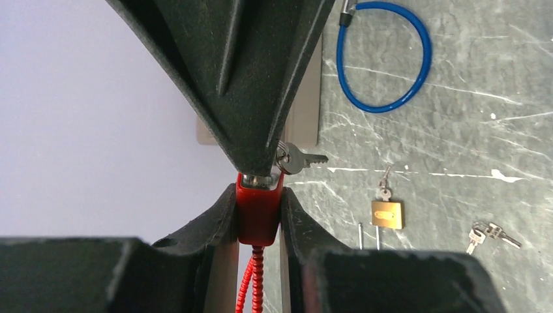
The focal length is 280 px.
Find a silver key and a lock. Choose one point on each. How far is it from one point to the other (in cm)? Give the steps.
Silver key: at (477, 236), depth: about 40.0 cm
Lock: at (387, 210), depth: about 49.4 cm
Difference in the image plane: about 9.5 cm
Depth difference = 49.4 - 40.0 = 9.4 cm
Distance = sqrt(difference in the image plane^2 + depth difference^2) = sqrt(9.5^2 + 9.4^2) = 13.4 cm
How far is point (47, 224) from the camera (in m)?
0.536
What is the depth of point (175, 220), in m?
0.688
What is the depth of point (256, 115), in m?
0.098
